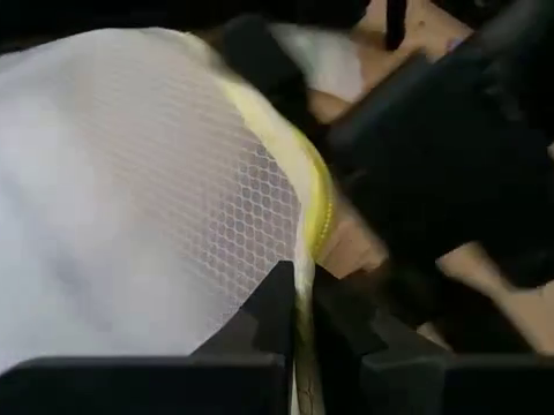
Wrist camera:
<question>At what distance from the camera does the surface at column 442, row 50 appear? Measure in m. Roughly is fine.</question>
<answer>Approx. 0.42 meters.</answer>
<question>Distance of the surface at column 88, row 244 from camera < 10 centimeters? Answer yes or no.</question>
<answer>No.</answer>
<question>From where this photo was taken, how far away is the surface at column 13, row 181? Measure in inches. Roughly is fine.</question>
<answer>Approx. 7 inches.</answer>
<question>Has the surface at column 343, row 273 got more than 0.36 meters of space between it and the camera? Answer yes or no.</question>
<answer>No.</answer>
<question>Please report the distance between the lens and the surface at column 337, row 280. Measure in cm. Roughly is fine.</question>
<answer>Approx. 9 centimeters.</answer>
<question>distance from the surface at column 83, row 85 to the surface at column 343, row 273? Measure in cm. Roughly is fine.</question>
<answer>Approx. 19 centimeters.</answer>
